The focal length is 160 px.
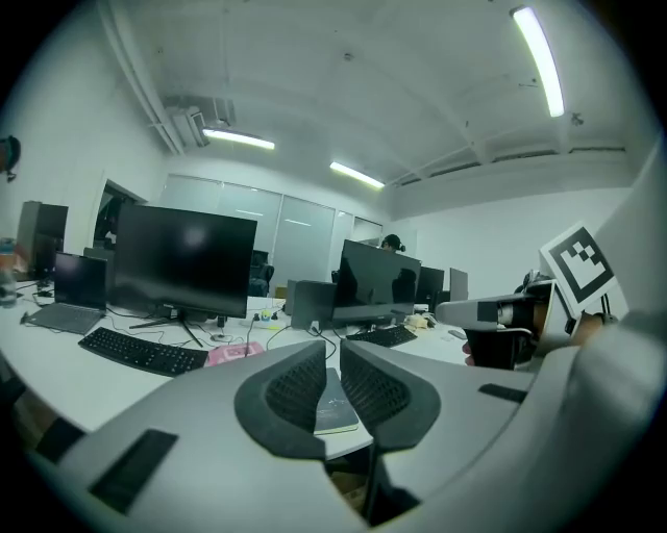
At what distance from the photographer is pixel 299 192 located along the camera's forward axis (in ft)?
11.038

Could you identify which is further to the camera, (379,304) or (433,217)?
(433,217)

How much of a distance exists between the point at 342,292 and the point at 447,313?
56.4 cm

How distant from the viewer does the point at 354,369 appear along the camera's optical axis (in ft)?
0.299

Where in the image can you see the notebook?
(336, 413)

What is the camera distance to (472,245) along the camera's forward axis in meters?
2.402

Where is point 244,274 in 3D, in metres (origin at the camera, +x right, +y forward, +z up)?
(-0.326, 0.538, -0.044)

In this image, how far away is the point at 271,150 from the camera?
3015 millimetres

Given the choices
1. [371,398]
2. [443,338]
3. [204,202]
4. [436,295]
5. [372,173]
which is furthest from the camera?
[372,173]

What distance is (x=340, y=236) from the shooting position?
12.536 ft

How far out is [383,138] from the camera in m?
2.666

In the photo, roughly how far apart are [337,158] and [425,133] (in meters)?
2.121

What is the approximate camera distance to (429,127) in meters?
2.053

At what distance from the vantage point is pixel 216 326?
1.969 feet

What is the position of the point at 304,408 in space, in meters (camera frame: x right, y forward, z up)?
(-0.017, 0.077, -0.092)

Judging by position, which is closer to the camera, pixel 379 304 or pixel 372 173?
pixel 379 304

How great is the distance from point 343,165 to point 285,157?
56.70 inches

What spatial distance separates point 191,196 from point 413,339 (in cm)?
408.2
